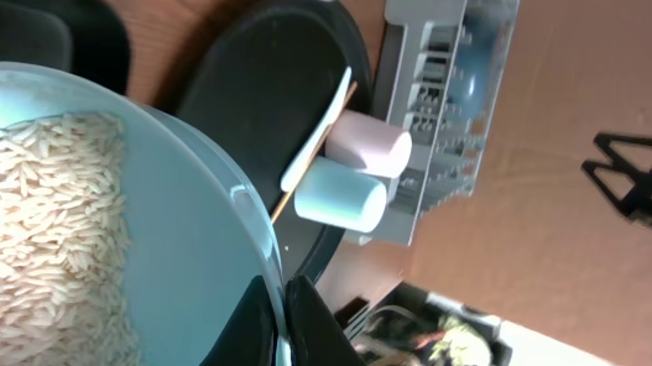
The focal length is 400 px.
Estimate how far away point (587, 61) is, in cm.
82.9
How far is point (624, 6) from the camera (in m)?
0.792
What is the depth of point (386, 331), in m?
3.103
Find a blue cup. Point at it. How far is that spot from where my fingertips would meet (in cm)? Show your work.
Where the fingertips would meet: at (277, 294), depth ≈ 9.5 cm
Blue cup: at (340, 195), depth ≈ 43.2 cm
Forward = object depth − fingertip depth = 43.2 − 9.5 = 33.7 cm
Right of the fingertips ≈ 6.5 cm
Down from the fingertips ≈ 1.3 cm
Total distance = √(forward² + right² + down²) = √(33.7² + 6.5² + 1.3²) = 34.3 cm
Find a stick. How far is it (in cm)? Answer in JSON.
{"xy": [354, 85], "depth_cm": 50.0}
